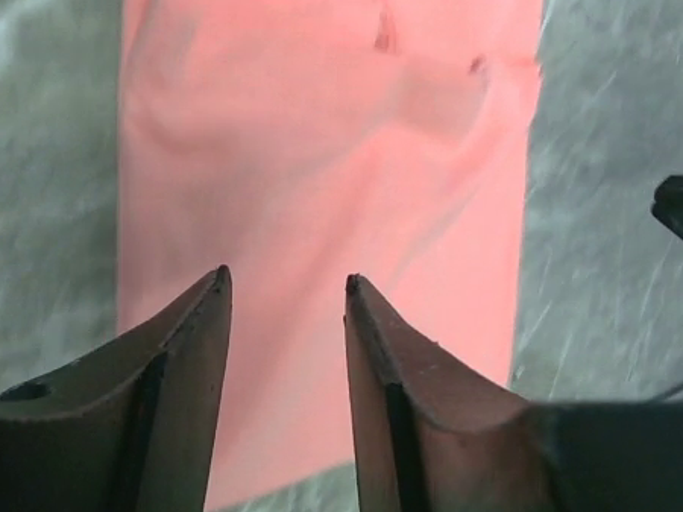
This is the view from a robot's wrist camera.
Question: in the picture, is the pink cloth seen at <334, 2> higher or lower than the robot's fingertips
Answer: higher

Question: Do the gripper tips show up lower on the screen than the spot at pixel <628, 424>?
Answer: nope

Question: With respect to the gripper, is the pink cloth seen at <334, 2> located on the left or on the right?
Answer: right

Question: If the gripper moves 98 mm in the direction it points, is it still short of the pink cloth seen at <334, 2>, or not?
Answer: yep

